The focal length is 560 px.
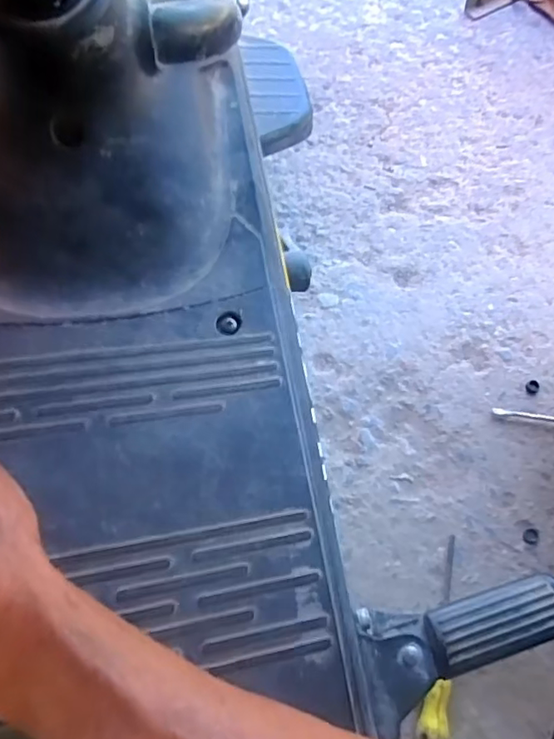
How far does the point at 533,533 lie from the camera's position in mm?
564

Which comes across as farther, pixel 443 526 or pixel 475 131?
pixel 475 131

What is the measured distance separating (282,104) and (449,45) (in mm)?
455

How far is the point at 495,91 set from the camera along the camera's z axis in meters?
0.833

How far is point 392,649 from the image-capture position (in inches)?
12.79

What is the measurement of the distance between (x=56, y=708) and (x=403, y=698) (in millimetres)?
188

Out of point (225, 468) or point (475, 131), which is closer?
point (225, 468)

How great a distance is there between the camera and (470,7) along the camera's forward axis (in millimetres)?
906

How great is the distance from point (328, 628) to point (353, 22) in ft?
3.110

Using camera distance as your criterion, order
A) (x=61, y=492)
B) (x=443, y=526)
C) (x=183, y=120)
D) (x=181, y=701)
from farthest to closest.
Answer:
(x=443, y=526) > (x=183, y=120) > (x=61, y=492) > (x=181, y=701)

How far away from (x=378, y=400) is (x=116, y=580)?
409 millimetres

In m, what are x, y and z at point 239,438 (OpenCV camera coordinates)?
(-0.019, 0.038, 0.322)

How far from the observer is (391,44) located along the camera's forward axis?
2.898 feet

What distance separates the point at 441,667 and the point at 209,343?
0.235 m

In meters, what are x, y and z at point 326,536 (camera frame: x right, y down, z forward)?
(0.028, 0.090, 0.304)

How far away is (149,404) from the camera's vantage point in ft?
1.068

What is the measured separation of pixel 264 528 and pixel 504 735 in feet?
1.294

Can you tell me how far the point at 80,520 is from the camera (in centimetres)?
30.2

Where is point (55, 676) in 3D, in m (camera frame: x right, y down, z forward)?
(-0.081, 0.114, 0.225)

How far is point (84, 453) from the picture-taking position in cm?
31.4

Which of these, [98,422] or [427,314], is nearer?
[98,422]

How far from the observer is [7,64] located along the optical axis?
30.5 centimetres

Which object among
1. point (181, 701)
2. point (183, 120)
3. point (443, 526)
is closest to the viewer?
point (181, 701)
